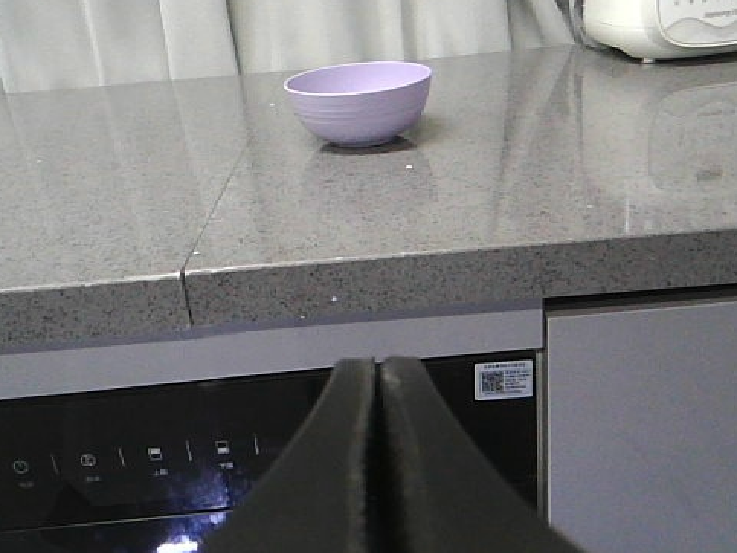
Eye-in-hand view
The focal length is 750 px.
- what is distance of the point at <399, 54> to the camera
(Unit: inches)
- 41.1 in
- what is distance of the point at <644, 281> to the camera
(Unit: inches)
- 18.6 in
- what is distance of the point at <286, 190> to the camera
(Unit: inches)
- 23.3 in
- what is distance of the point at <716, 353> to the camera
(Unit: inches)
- 20.2 in
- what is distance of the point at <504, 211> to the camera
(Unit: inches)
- 20.0 in
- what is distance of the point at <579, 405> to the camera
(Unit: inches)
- 21.0 in
